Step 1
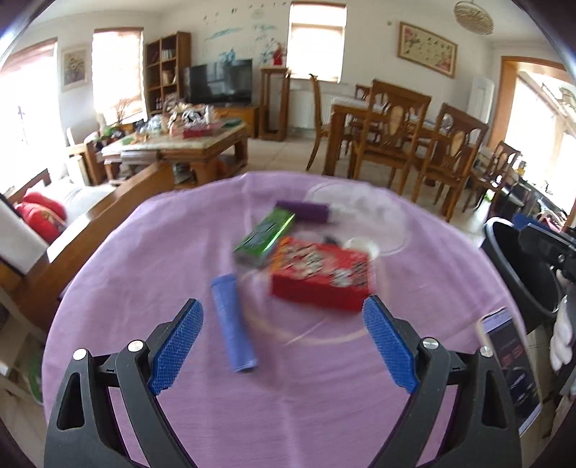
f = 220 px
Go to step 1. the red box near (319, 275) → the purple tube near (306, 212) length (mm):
112
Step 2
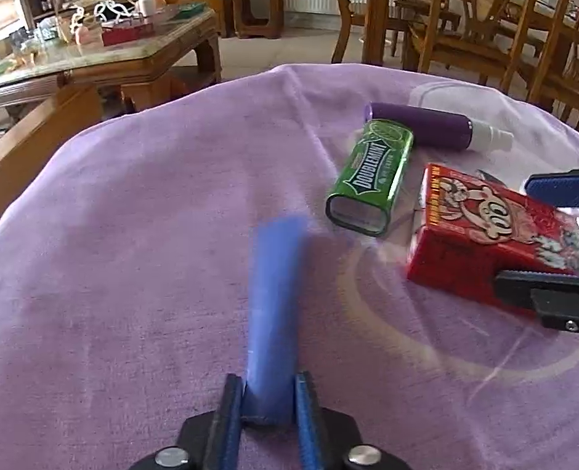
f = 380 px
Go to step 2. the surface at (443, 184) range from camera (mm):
161
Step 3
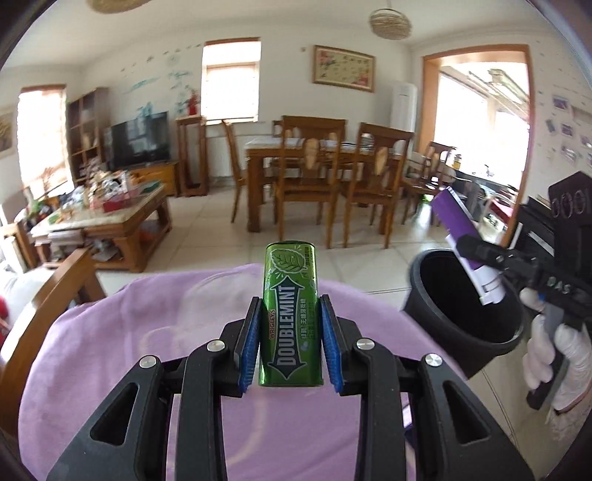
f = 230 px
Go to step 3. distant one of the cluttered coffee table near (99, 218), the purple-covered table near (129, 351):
cluttered coffee table
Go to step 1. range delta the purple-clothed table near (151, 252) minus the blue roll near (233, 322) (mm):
58
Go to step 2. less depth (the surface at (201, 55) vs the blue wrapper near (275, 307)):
blue wrapper near (275, 307)
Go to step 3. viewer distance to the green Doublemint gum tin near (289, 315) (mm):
109
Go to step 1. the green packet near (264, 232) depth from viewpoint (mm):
243
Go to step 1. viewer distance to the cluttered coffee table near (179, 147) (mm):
1483
